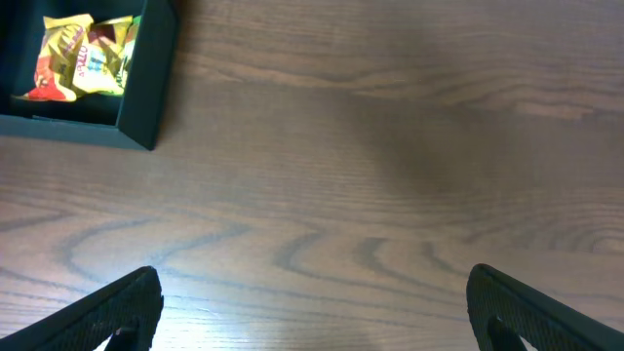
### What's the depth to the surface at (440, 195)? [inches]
The surface at (440, 195) appears at a camera distance of 15.4 in.

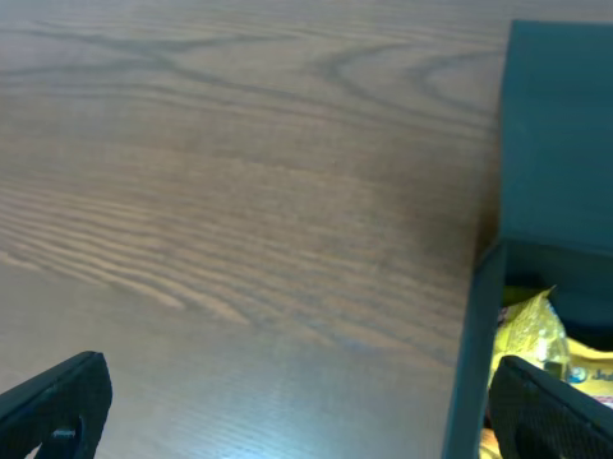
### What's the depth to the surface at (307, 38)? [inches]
The surface at (307, 38) appears at a camera distance of 16.5 in.

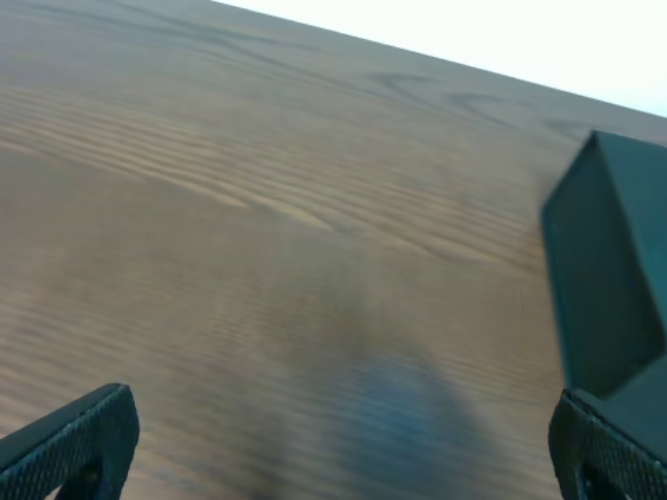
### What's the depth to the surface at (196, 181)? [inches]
The surface at (196, 181) appears at a camera distance of 13.1 in.

